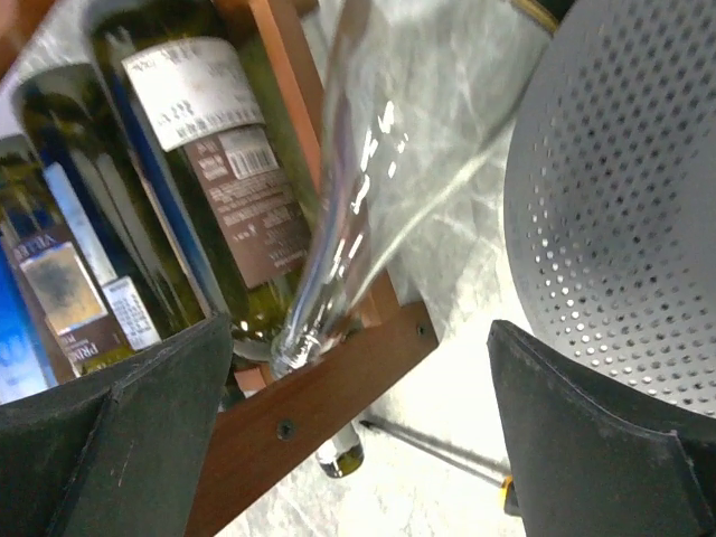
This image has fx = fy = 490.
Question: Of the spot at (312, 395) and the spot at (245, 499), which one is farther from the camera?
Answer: The spot at (312, 395)

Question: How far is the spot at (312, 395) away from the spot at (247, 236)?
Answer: 9.3 cm

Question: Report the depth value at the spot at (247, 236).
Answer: 25.2 cm

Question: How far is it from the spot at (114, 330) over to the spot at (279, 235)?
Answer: 18.2 cm

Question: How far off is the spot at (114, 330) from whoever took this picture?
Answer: 36.1 cm

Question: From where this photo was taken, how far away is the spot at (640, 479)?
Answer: 6.1 cm

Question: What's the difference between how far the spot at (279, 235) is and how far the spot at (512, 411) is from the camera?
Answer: 14.0 cm

